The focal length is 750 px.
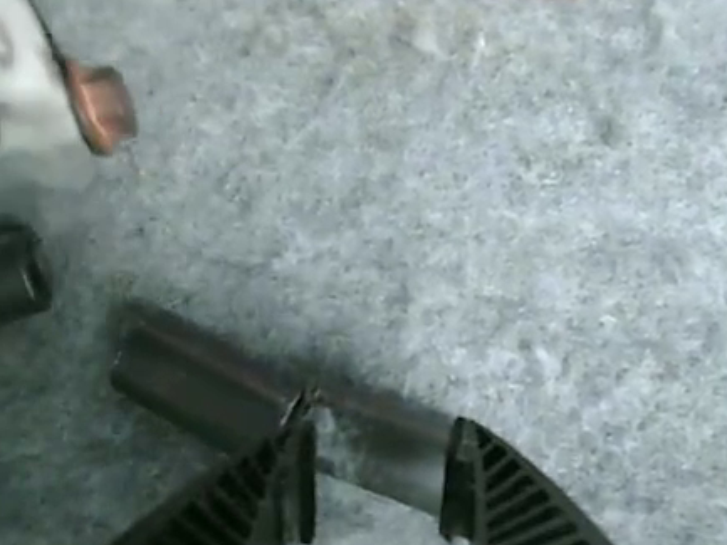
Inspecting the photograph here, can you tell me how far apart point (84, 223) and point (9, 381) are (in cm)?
3.6

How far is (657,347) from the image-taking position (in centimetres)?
16.3

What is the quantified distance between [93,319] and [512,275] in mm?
89

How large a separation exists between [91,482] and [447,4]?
13.2 centimetres

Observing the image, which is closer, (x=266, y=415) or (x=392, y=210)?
(x=266, y=415)

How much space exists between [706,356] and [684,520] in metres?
0.04

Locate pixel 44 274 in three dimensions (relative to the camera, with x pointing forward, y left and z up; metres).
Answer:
(0.155, 0.065, 0.000)

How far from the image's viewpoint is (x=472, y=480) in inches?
4.43

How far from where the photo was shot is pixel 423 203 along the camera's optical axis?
0.17m

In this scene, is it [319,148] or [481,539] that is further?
[319,148]

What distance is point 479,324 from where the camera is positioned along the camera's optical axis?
161mm

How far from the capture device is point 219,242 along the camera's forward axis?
162 millimetres

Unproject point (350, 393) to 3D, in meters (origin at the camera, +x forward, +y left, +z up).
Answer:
(0.147, 0.003, -0.024)

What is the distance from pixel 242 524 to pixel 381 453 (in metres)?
0.05

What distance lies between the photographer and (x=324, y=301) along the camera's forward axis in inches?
6.31

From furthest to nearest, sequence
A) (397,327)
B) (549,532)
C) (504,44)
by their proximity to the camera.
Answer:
(504,44) > (397,327) > (549,532)

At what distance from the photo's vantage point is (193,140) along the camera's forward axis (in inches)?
6.62

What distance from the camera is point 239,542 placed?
0.09 metres

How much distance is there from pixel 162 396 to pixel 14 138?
52mm

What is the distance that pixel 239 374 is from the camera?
143mm

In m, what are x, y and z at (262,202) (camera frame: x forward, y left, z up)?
(0.165, 0.022, 0.015)

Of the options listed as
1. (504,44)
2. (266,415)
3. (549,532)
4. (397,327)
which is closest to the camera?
(549,532)
